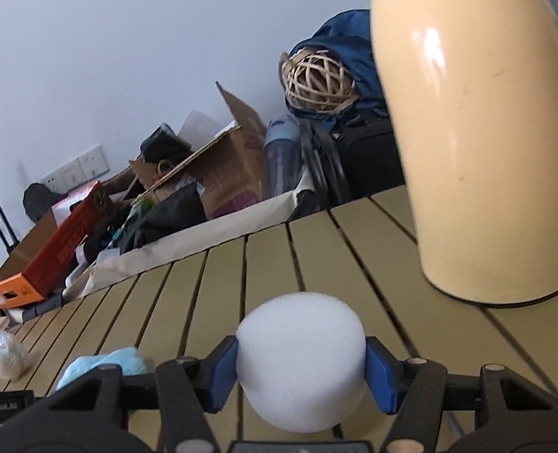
Ranking the surface at (118,63) and the surface at (314,232) by depth, the farther comes out as the surface at (118,63).
The z-distance from the camera to the surface at (512,142) is 0.166 meters.
Comparing the surface at (286,119) with the surface at (202,224), the nearer to the camera is the surface at (202,224).
From the lens, the surface at (274,243) is about 0.449 meters away.
